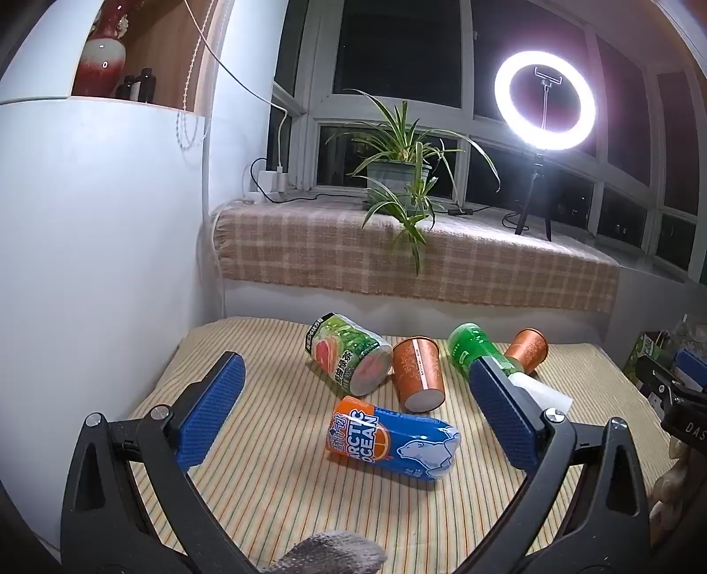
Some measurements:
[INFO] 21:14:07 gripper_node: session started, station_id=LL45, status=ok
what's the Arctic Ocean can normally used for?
Holding a drink

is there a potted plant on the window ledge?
Yes, there is.

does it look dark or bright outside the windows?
It looks dark outside the windows.

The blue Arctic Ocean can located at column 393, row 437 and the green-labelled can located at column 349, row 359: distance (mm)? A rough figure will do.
Around 116 mm.

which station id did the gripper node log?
The logged station id is LL45.

